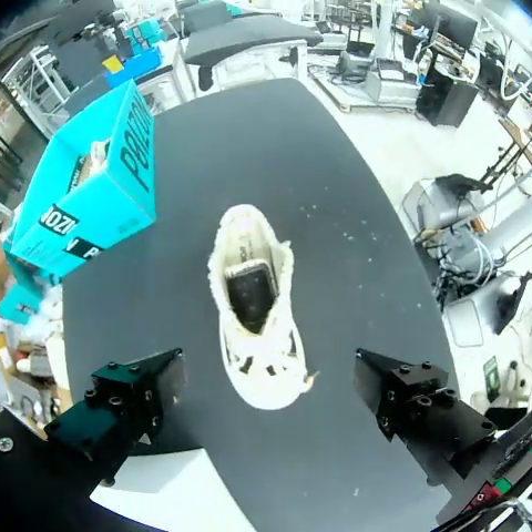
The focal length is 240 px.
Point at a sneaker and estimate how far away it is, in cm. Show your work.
Position in the image: (251, 265)
Opposite edges: (220, 314), (289, 301)
Span in the image = sqrt((289 - 220)^2 + (314 - 301)^2) = 70 px
Real span ≈ 7.1 cm
Depth = focal length * real span / span in the image = 240 * 7.1 / 70 = 24.3 cm
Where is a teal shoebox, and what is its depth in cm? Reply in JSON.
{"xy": [73, 218], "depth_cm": 27.1}
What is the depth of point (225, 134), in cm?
43.4
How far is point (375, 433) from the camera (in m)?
0.24
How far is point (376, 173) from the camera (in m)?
1.22
